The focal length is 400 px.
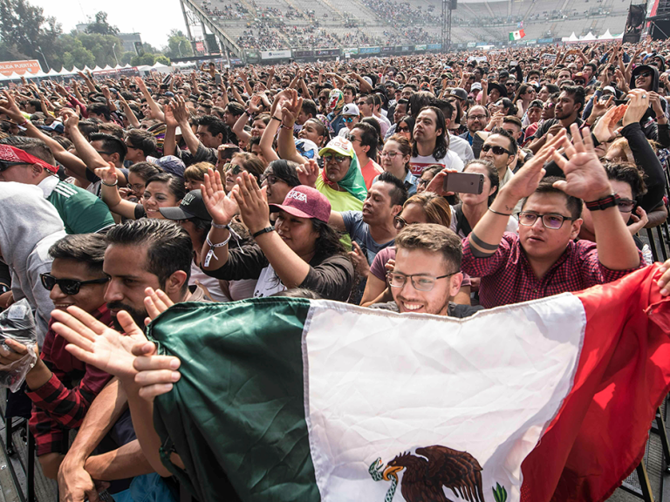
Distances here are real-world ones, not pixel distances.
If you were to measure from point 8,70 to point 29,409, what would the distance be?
196 feet

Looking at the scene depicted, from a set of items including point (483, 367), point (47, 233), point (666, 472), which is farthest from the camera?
point (47, 233)

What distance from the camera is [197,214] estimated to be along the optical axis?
10.1ft

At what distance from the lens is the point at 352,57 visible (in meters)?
52.3

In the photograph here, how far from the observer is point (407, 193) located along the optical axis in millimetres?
3926

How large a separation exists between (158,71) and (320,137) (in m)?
36.5

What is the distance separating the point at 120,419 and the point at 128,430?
7 centimetres

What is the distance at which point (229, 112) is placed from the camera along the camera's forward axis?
790 cm

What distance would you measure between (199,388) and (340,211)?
2.63 meters

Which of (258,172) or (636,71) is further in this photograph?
(636,71)

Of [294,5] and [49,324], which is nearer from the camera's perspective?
[49,324]

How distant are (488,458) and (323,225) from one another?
1.81 m

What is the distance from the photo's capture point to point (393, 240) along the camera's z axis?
3.20 meters

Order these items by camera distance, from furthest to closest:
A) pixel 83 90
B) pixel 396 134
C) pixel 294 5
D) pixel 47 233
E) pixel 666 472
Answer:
pixel 294 5, pixel 83 90, pixel 396 134, pixel 47 233, pixel 666 472

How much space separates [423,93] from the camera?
5.64 metres

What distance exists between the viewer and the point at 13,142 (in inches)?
157

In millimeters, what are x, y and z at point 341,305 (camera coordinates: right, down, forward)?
(31, 211, 1566)

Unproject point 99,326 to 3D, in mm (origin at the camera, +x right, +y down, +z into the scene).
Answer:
(-827, 268, 1528)

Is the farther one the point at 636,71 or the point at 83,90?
the point at 83,90

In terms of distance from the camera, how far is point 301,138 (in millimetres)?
6077

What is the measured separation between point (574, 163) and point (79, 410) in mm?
2596

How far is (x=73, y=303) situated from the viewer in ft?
7.54

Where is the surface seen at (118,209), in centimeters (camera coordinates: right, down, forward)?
(-206, -40, 412)
